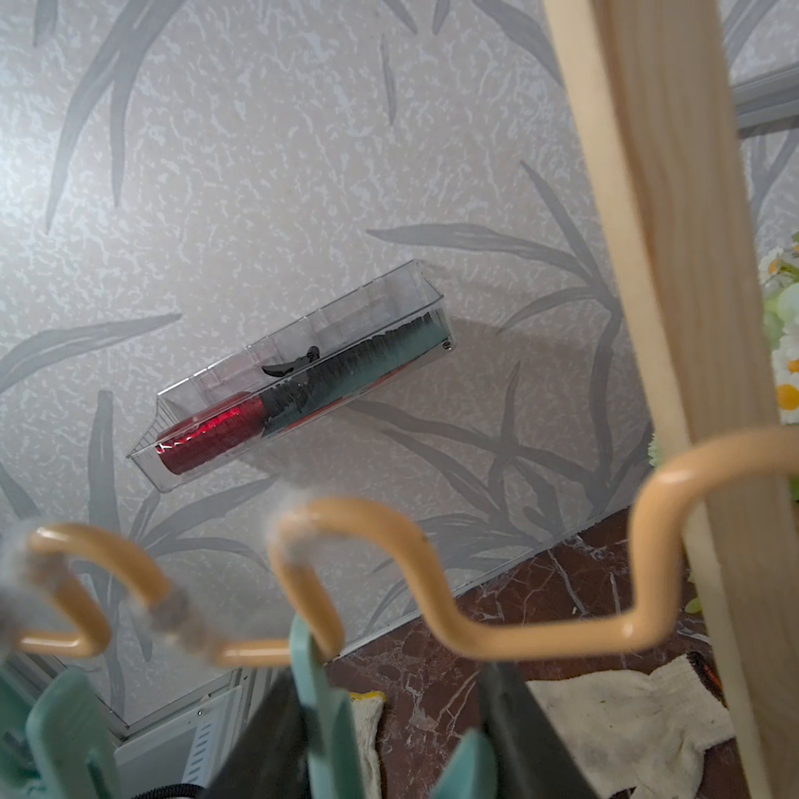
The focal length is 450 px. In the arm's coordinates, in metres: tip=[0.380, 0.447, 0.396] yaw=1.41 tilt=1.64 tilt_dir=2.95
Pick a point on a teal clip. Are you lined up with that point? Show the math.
Teal clip: pixel (315, 684)
Going straight down, the gripper lands at: (397, 658)
Gap right in the picture ≈ -0.010 m
Gap up in the picture ≈ -0.012 m
Picture right, in the arm's axes = (cos(yaw), sin(yaw)) = (cos(1.41), sin(1.41)) = (0.160, 0.987)
Picture up, in the arm's axes = (-sin(yaw), cos(yaw)) = (-0.987, 0.160)
Move = gap right * picture right + gap up * picture up = -0.010 * (0.160, 0.987) + (-0.012) * (-0.987, 0.160) = (0.010, -0.012) m
Target = tip + move = (0.380, 0.447) + (0.010, -0.012) = (0.390, 0.435) m
Distance to move = sqrt(0.010^2 + (-0.012)^2) = 0.016 m
Lined up (within 0.02 m)? 0.016 < 0.02, so yes
